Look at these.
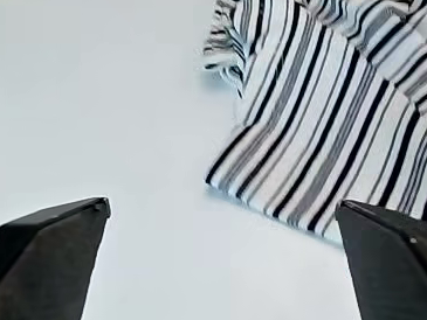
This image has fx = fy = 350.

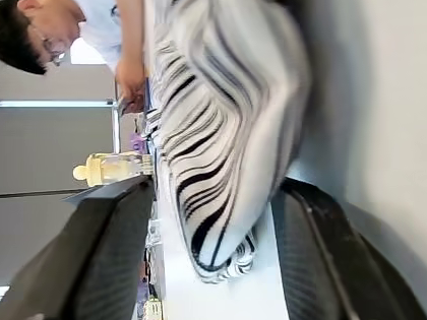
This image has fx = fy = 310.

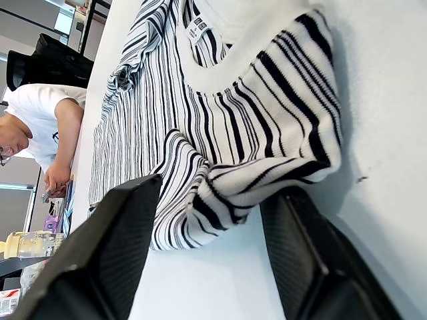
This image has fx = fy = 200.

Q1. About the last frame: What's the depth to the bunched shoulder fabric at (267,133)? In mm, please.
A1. 91

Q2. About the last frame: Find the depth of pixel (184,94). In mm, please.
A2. 177

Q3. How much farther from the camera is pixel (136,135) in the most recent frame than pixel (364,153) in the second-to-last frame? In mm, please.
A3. 170

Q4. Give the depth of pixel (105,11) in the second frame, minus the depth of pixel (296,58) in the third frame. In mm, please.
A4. 899

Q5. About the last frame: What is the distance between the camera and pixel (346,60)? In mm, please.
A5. 81

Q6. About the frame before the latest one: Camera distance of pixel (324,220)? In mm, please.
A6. 64

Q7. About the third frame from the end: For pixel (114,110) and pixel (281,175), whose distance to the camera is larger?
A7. pixel (114,110)

